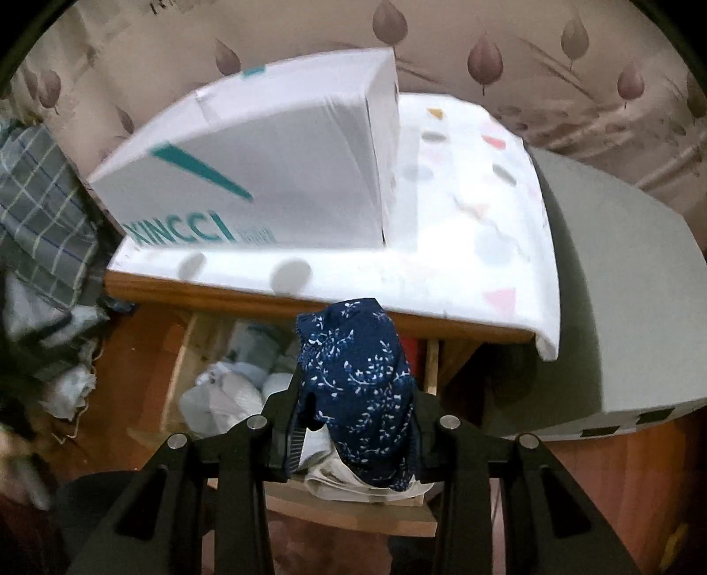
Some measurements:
**Question:** Measure the point at (154, 462) to the point at (413, 305), straight line. (Unit: inches)
**Answer:** About 6.1 inches, straight-line.

**Question:** At what distance from the camera does the point at (340, 267) appear? (Unit: inches)
**Answer:** The depth is 7.5 inches.

**Question:** How far from the camera would you say the point at (154, 462) is? (Unit: inches)
**Answer:** 2.1 inches from the camera.

**Question:** From the point at (340, 267), how far is the point at (453, 239)? (Unit: inches)
**Answer:** Straight line: 3.4 inches.

**Question:** What's the depth of the point at (413, 305) in this frame? (Unit: inches)
**Answer:** Maybe 6.6 inches.

